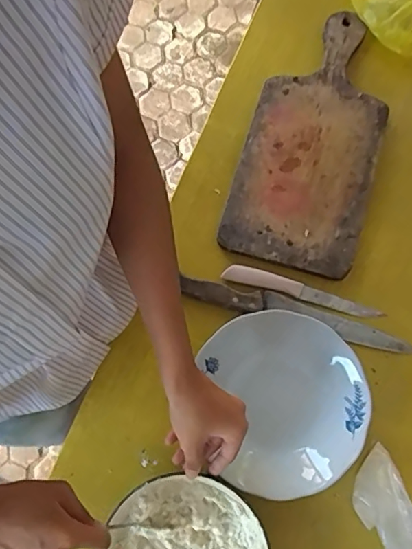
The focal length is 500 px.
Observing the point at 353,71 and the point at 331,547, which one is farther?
the point at 353,71

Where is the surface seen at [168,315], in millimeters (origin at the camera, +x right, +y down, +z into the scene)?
(-34, 38, 458)

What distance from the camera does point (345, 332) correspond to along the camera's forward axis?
60.3 cm

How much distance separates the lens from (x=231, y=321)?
59.7 centimetres

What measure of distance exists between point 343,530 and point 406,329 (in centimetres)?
24.0

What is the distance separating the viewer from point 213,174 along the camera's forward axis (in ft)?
2.168

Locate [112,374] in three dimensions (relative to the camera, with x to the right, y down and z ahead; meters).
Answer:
(-0.110, 0.117, 0.581)

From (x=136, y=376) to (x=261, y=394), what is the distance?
5.83 inches

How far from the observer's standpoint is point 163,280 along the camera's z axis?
0.454 m

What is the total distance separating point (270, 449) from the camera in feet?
1.853

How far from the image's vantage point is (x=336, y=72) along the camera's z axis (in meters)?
0.687

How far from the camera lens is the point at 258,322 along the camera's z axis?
59.1cm

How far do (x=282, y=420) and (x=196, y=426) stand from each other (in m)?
0.149

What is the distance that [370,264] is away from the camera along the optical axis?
619 mm

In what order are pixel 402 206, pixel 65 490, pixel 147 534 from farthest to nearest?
pixel 402 206
pixel 147 534
pixel 65 490

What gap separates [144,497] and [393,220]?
441mm

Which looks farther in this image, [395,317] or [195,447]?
[395,317]

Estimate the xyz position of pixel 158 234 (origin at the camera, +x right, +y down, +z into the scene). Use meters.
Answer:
(-0.042, -0.035, 0.446)

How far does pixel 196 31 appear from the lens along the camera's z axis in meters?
1.625

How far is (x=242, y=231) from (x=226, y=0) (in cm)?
131.0

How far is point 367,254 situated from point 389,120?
0.633ft

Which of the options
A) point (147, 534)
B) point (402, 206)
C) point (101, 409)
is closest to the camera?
point (147, 534)
